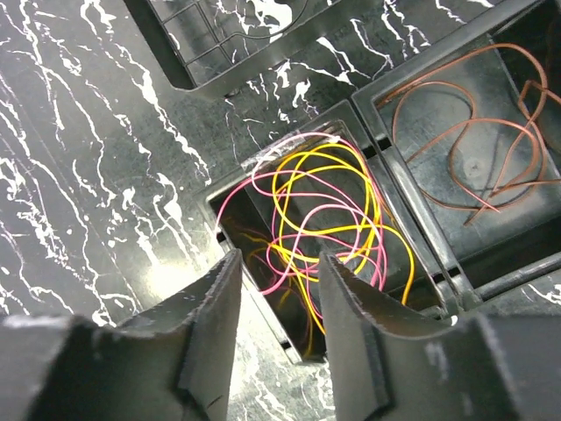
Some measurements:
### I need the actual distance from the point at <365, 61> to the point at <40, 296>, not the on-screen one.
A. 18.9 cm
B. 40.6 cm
B. 40.6 cm

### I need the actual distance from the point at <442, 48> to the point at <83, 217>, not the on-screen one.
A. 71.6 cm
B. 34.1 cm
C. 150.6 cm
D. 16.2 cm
B. 34.1 cm

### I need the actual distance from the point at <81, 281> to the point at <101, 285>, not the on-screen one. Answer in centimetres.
2.4 cm

